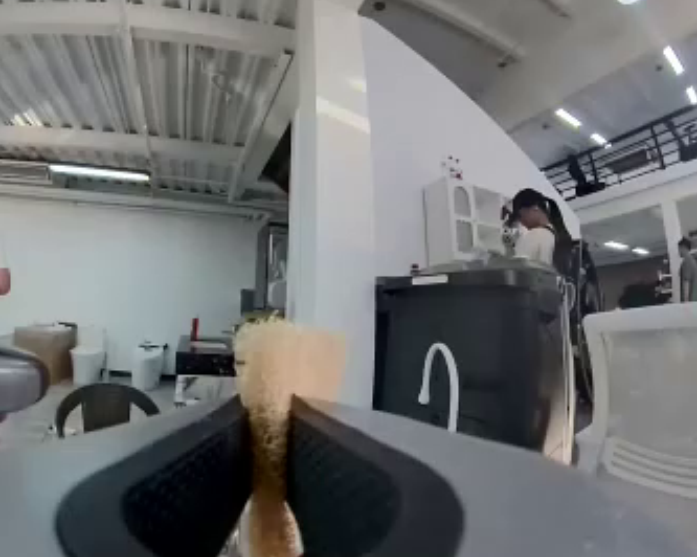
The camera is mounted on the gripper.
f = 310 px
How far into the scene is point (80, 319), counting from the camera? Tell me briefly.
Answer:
Approximately 351 centimetres.
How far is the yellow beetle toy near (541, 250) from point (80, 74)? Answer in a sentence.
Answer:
The camera can't see the yellow beetle toy from here.
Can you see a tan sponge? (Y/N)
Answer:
Y
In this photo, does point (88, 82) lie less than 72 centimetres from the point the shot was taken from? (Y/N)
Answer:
N
